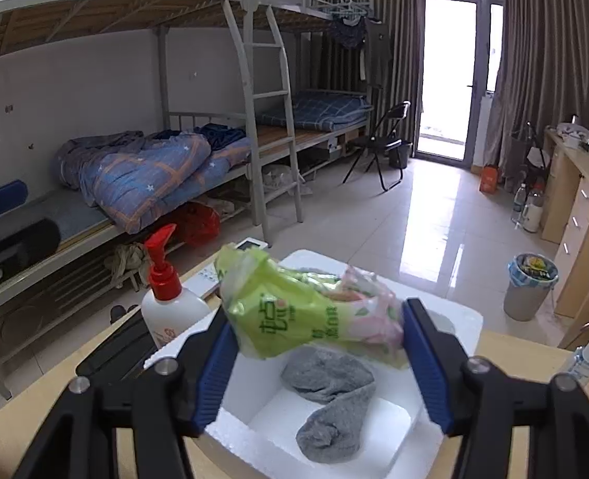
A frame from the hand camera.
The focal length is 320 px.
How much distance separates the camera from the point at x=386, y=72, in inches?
119.8 inches

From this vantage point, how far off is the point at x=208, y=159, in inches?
65.0 inches

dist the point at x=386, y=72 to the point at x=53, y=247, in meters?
3.619 meters

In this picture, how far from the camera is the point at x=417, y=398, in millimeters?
257 millimeters

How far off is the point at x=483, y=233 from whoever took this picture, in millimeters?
1999 millimeters

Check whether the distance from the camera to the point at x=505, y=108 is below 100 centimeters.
no

